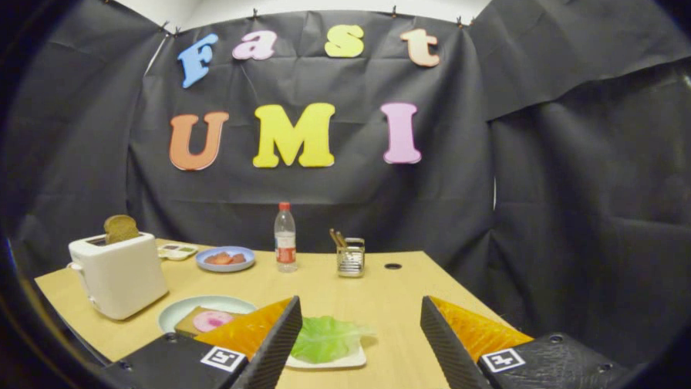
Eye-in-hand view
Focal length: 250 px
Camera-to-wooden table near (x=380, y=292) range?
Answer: 22.0 in.
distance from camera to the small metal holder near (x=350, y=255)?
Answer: 27.0 in.
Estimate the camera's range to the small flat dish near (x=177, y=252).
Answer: 29.1 in.
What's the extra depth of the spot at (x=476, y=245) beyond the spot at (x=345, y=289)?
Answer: 16.0 in.
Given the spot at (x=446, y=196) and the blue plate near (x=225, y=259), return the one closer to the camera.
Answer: The blue plate near (x=225, y=259).
